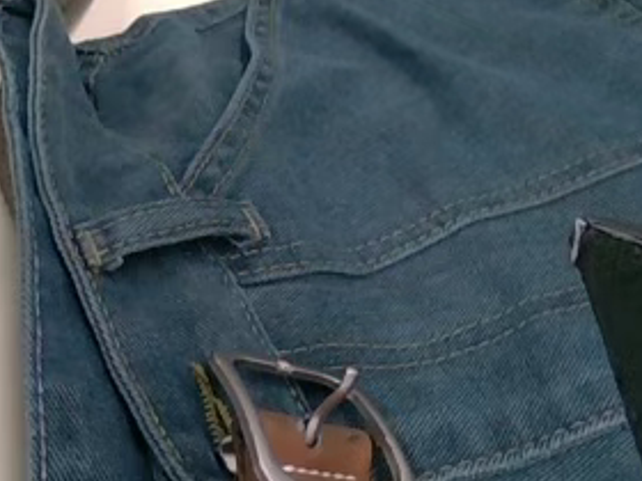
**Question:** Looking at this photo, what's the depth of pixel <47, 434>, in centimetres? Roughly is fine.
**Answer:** 18

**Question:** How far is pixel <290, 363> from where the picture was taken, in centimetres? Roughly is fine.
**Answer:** 21

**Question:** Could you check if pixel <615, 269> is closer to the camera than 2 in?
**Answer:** no

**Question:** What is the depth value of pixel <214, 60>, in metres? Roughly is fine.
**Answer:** 0.31

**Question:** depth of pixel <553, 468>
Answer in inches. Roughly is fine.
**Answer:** 8

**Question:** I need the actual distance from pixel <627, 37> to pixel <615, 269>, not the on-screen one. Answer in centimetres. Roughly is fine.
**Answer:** 27

